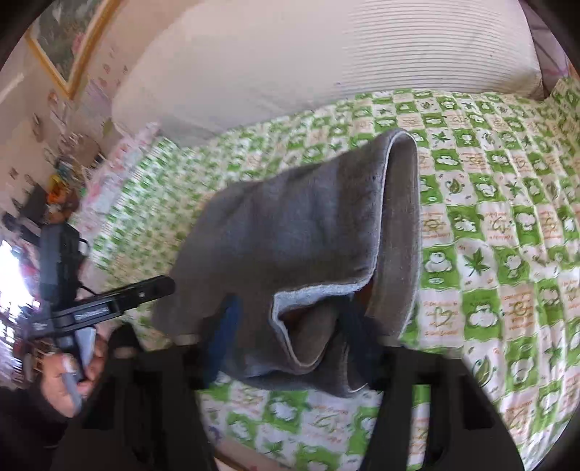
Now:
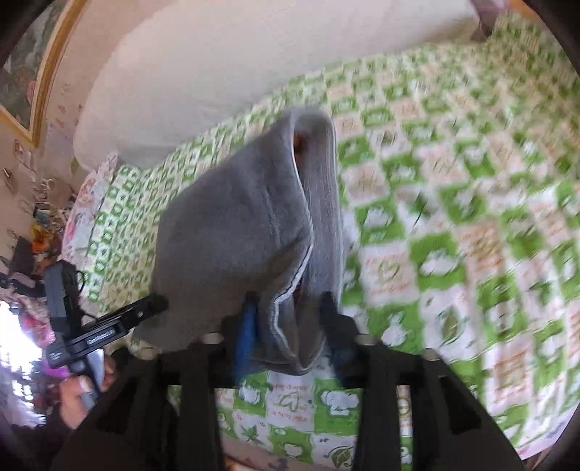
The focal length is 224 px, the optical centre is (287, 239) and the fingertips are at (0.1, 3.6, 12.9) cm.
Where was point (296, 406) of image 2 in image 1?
[333, 428]
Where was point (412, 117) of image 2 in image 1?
[478, 169]
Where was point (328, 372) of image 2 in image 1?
[374, 400]
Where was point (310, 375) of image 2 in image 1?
[354, 402]
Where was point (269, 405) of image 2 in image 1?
[304, 424]
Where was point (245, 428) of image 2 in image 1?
[269, 441]
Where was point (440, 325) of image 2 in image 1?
[475, 371]
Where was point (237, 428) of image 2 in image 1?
[258, 440]
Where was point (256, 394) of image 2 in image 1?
[291, 412]
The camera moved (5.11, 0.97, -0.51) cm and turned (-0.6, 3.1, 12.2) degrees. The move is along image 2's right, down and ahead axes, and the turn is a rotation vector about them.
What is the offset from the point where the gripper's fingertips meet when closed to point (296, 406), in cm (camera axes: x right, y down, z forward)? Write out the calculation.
Same point in image 1: (333, 428)
Lens distortion: too large to triangulate
Depth ≈ 13.0 cm
Right of the camera ≈ 0.7 cm
Down from the camera ≈ 12.2 cm
Offset = (right, down, depth) - fingertips = (0.7, 12.2, 13.0) - (0.1, 3.6, 12.9) = (0.6, 8.6, 0.1) cm
Is that point where the fingertips would close? no
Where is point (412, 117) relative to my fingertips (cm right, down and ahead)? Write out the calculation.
Same point in image 1: (478, 169)
Lens distortion: too large to triangulate
Depth ≈ 19.4 cm
Right of the camera ≈ 14.1 cm
Down from the camera ≈ -13.7 cm
Offset = (right, down, depth) - fingertips = (14.1, -13.7, 19.4) - (0.1, 3.6, 12.9) = (14.0, -17.3, 6.5) cm
Is that point where the fingertips would close? no
